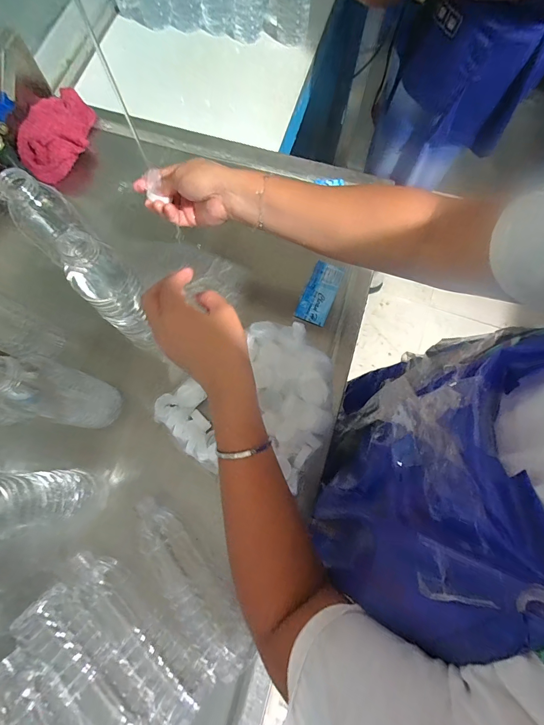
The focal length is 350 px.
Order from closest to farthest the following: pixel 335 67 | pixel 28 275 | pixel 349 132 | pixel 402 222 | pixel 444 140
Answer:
1. pixel 402 222
2. pixel 28 275
3. pixel 444 140
4. pixel 335 67
5. pixel 349 132

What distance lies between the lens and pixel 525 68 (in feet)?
1.871

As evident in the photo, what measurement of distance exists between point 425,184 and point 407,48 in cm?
31.2

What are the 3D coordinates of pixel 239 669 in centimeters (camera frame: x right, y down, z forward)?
(-3.5, 32.4, 36.5)

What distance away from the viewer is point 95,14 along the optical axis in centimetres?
69.3

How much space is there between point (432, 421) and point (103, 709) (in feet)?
1.534

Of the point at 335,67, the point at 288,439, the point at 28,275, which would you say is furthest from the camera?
the point at 335,67

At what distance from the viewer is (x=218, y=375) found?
310mm

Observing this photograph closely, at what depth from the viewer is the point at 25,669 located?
1.246ft

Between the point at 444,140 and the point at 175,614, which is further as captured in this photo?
the point at 444,140

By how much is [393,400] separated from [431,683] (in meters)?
0.169

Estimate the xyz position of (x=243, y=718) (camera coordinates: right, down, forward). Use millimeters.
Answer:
(-32, 401, 390)

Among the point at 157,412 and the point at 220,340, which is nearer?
the point at 220,340

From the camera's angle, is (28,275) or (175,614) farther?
(28,275)

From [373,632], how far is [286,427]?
0.235 m

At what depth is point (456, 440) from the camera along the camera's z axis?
20.6 cm

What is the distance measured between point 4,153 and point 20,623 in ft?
1.895

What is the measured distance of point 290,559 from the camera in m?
0.284

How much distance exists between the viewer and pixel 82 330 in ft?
1.699

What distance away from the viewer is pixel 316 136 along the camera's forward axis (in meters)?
1.384

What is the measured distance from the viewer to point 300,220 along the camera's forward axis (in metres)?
0.374

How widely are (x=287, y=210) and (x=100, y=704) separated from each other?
572 mm

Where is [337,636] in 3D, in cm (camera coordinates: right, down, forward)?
(4.2, 17.7, 22.3)
